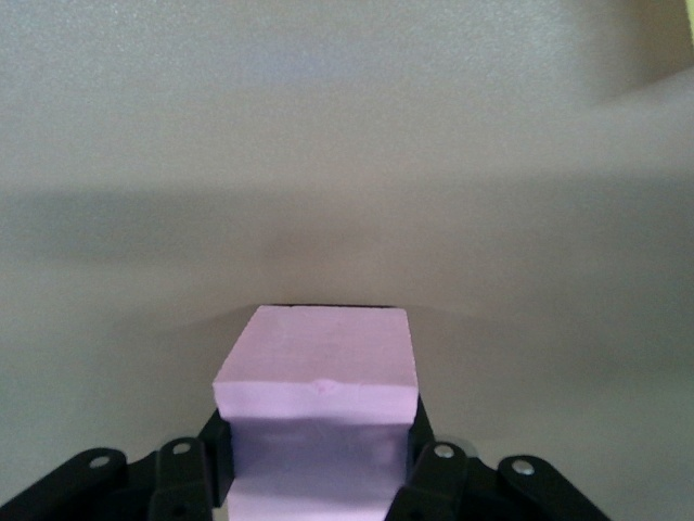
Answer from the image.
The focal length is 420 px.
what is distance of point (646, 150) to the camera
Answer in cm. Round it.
roughly 16 cm
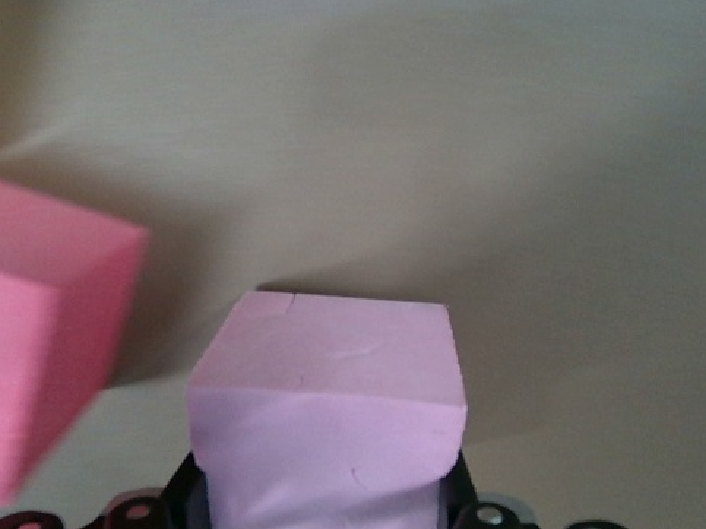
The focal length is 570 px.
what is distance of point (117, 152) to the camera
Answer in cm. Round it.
roughly 17 cm
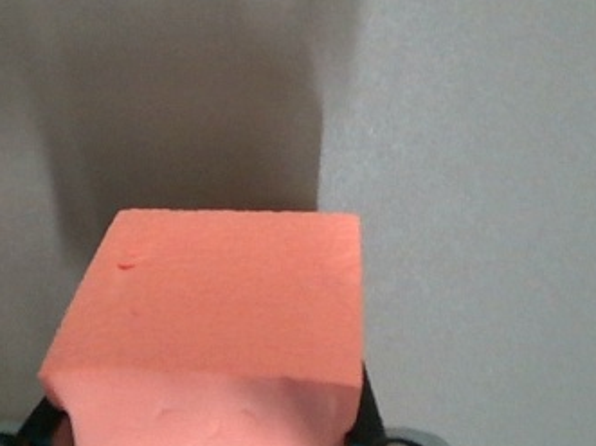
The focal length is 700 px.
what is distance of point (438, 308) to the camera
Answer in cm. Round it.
roughly 23 cm
